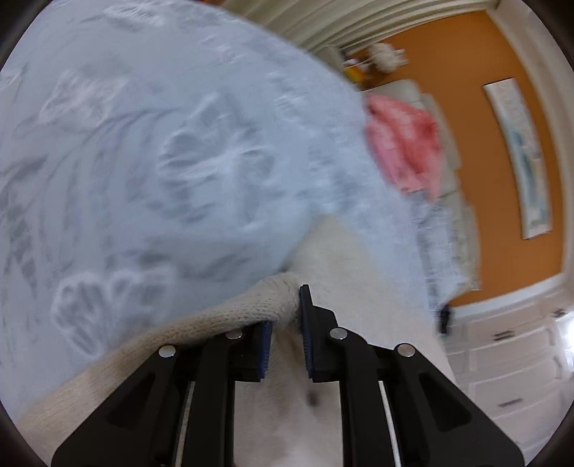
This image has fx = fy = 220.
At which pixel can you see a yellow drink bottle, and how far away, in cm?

This photo doesn't show any yellow drink bottle.

Can you tell how far the bed seen at (151,151) is from the camera?

12.9cm

Quick sanity check: the pink garment more than 60cm out from the camera? True or false?

True

